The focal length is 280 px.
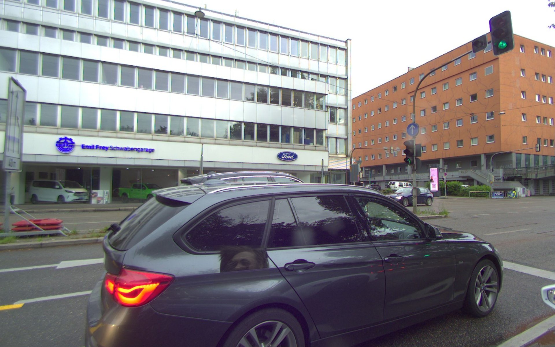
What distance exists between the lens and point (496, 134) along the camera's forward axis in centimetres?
4919

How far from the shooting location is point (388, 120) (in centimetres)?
7319

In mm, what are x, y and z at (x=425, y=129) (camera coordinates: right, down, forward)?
(32190, -9769, 62650)

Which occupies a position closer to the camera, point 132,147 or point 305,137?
point 132,147

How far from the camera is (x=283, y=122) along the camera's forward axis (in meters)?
27.2

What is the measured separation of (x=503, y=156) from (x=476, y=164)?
4.95 m

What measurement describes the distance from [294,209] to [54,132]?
78.7 feet

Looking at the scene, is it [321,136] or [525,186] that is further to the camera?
[525,186]

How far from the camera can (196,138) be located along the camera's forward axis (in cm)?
2418

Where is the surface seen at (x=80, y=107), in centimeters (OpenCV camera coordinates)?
(-1506, -494, 2151)

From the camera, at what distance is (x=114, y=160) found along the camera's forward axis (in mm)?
21877

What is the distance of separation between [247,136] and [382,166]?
5562 centimetres

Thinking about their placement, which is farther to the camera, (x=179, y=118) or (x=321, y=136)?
(x=321, y=136)

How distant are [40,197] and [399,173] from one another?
2636 inches

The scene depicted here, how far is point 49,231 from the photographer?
6.67 meters

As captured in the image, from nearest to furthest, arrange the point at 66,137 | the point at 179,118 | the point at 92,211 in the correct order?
the point at 92,211 → the point at 66,137 → the point at 179,118

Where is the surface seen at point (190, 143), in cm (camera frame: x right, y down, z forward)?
(-748, -256, 2397)

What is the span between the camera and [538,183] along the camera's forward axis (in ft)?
175

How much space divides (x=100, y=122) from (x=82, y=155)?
6.72 metres

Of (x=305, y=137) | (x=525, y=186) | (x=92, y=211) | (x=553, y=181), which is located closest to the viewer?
(x=92, y=211)

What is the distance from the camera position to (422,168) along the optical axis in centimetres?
6704

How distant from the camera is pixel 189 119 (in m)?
27.4

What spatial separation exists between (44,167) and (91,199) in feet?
36.8
